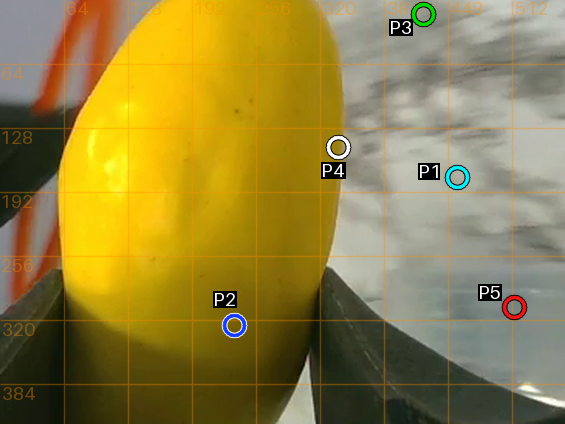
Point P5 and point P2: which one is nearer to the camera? Point P2
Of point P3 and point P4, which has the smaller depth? Point P4
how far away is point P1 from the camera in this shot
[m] Approx. 0.399 m
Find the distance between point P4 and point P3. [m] Approx. 0.352 m
